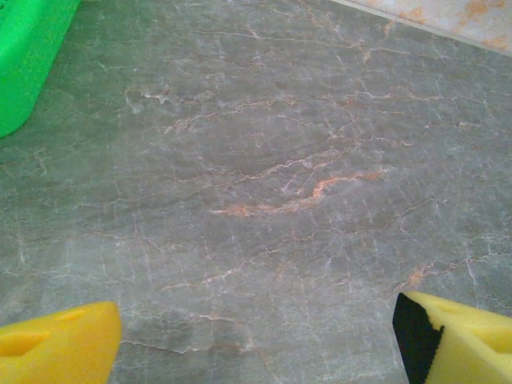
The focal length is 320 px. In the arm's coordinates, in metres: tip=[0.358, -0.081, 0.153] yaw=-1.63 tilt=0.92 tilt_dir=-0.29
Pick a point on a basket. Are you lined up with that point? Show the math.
Basket: at (24, 56)
Spot straight below the gripper: (202, 326)
Error right in the picture ≈ -0.115 m
Error up in the picture ≈ 0.131 m
Picture right, in the arm's axes = (cos(yaw), sin(yaw)) = (cos(-1.63), sin(-1.63)) = (-0.059, -0.998)
Picture up, in the arm's axes = (-sin(yaw), cos(yaw)) = (0.998, -0.059)
Move = error right × picture right + error up × picture up = -0.115 × (-0.059, -0.998) + 0.131 × (0.998, -0.059) = (0.138, 0.107) m
New position = tip + move = (0.358, -0.081) + (0.138, 0.107) = (0.496, 0.026) m
Distance to move = √(0.138² + 0.107²) = 0.175 m
Lined up (within 0.02 m)? 0.175 ≥ 0.02, so no
